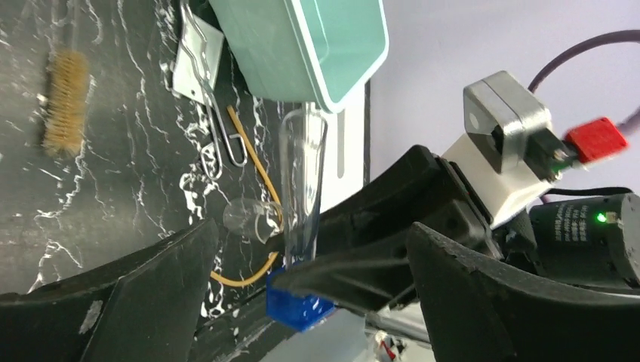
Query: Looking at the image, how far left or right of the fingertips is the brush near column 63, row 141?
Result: 21.5 cm to the left
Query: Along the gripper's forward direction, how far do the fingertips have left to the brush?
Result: 12.4 cm
